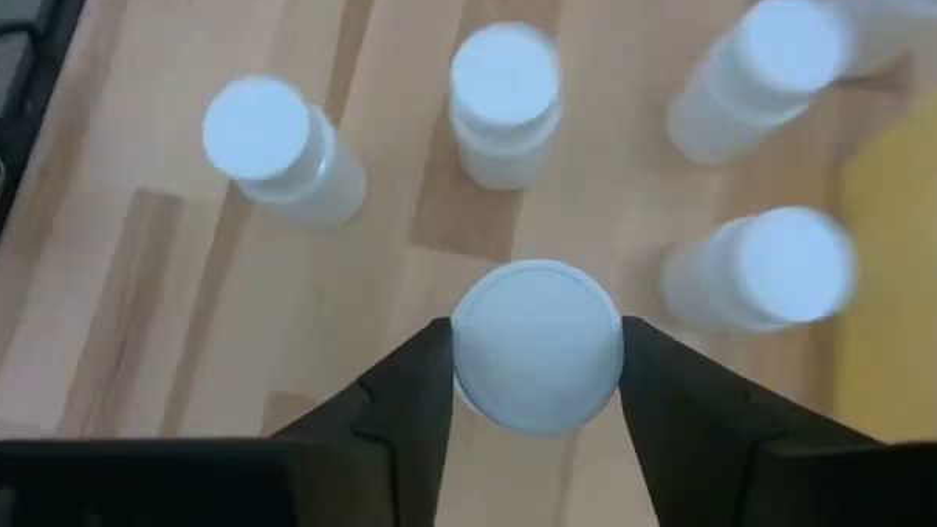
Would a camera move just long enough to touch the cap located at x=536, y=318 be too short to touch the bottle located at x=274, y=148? yes
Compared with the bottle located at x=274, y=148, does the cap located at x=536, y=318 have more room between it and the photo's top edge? yes
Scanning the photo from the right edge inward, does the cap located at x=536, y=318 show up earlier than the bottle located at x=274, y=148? yes
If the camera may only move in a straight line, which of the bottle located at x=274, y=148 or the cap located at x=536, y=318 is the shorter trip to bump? the cap
